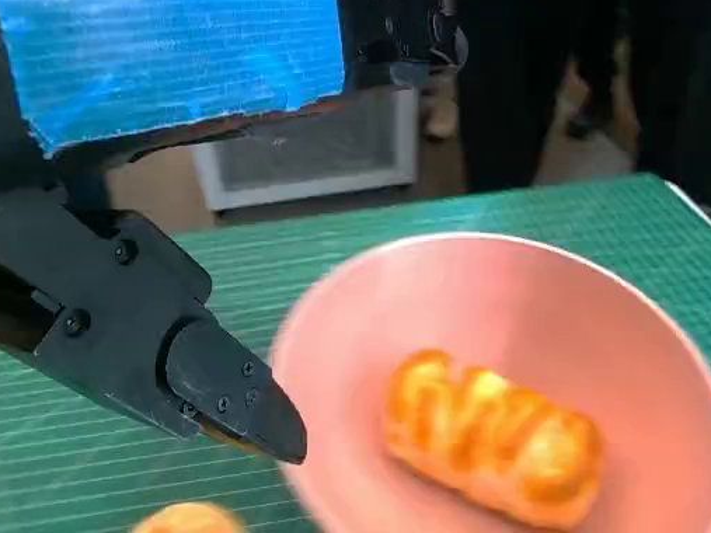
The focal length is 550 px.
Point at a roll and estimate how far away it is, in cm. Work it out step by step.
Position in the image: (492, 436)
Endpoints: (465, 496), (518, 386)
Size in pixels = sqrt((518 - 465)**2 + (496 - 386)**2) = 122 px
True size ~ 6.0 cm
Distance = focal length * true size / size in pixels = 550 * 6.0 / 122 = 27.0 cm
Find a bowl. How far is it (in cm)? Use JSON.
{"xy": [596, 309], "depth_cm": 29.7}
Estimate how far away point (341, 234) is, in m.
0.49
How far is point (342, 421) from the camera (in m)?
0.28
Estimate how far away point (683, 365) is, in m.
0.25
